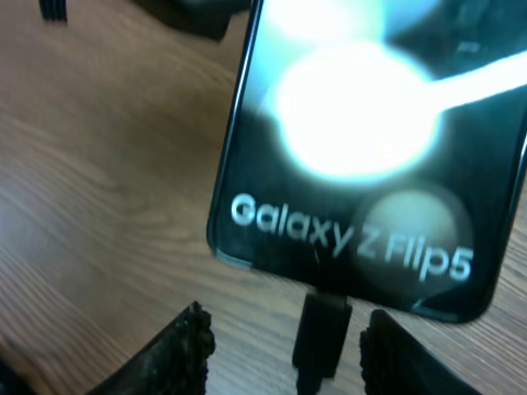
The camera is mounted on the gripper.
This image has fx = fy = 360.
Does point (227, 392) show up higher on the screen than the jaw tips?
No.
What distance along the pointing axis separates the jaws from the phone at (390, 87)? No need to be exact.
About 1cm.
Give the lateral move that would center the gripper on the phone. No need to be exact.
Probably 2cm right.
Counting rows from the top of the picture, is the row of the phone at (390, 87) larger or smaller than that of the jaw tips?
The row number is smaller for the phone at (390, 87).
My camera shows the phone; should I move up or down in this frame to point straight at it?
Head up to aim at the phone.
